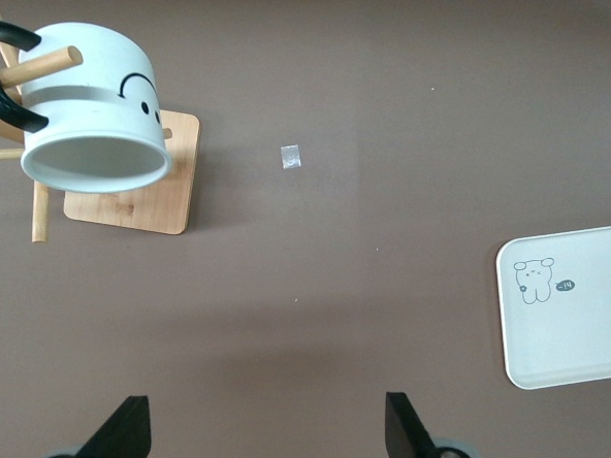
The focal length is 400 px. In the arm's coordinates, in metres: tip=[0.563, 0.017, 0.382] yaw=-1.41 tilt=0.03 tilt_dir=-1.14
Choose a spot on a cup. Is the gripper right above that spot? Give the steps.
Cup: pixel (90, 115)
Spot straight below the gripper: (279, 274)
Gap right in the picture ≈ -0.112 m
Gap up in the picture ≈ 0.142 m
Picture right, in the arm's axes = (cos(yaw), sin(yaw)) = (cos(-1.41), sin(-1.41)) = (0.160, -0.987)
Picture up, in the arm's axes = (-sin(yaw), cos(yaw)) = (0.987, 0.160)
Move = gap right × picture right + gap up × picture up = -0.112 × (0.160, -0.987) + 0.142 × (0.987, 0.160) = (0.122, 0.133) m
Target = tip + move = (0.563, 0.017) + (0.122, 0.133) = (0.685, 0.150) m
Length of the move = √(0.122² + 0.133²) = 0.180 m
Lined up (within 0.02 m)? 0.180 ≥ 0.02, so no
